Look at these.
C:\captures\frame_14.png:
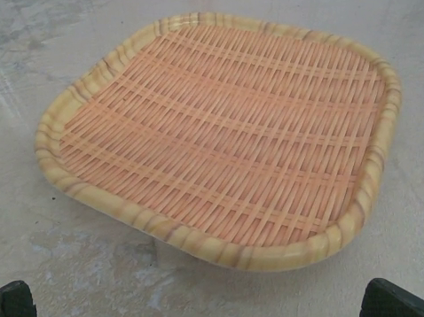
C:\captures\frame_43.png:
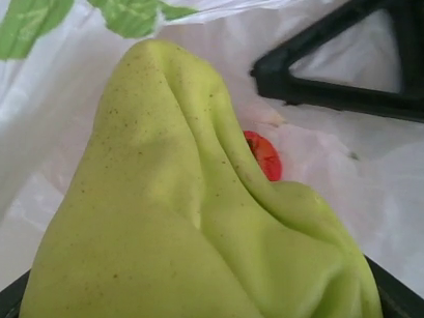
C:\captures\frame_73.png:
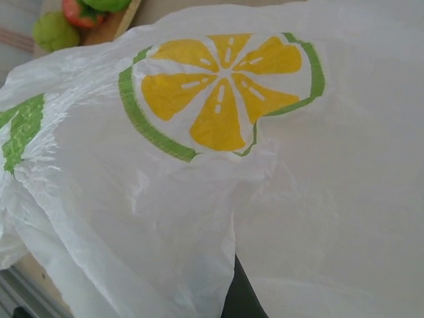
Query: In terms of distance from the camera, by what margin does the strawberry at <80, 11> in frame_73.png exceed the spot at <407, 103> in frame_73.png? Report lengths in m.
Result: about 0.236 m
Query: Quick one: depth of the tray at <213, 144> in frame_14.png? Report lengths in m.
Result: about 0.216 m
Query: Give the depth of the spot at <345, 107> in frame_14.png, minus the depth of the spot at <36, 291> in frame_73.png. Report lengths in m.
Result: -0.335 m
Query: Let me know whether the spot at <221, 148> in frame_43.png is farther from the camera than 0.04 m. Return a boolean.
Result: true
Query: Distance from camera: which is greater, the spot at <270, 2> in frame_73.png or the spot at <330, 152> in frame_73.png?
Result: the spot at <270, 2> in frame_73.png
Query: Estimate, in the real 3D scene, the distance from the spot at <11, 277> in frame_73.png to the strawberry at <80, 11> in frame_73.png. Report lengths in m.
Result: about 0.499 m
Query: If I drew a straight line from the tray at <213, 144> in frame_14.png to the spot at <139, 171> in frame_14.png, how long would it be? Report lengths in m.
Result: about 0.050 m
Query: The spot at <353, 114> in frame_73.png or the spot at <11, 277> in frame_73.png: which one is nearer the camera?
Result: the spot at <353, 114> in frame_73.png
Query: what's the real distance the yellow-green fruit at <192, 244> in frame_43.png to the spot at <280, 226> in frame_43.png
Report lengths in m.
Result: about 0.019 m
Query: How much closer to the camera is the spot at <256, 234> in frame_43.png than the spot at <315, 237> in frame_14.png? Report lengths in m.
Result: 0.076 m
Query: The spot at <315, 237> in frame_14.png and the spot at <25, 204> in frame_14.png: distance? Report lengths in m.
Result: about 0.163 m
